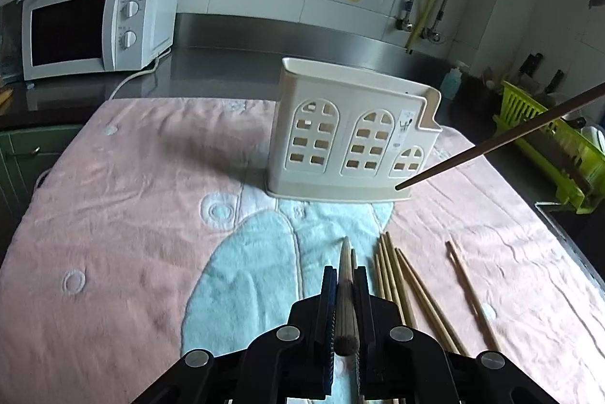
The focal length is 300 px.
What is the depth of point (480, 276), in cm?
31.5
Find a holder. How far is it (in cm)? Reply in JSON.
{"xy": [351, 137], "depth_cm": 29.9}
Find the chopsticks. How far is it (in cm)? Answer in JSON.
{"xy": [401, 289], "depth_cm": 26.9}
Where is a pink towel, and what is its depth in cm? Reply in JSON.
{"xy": [128, 226], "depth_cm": 22.9}
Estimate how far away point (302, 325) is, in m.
0.087
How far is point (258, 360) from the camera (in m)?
0.067
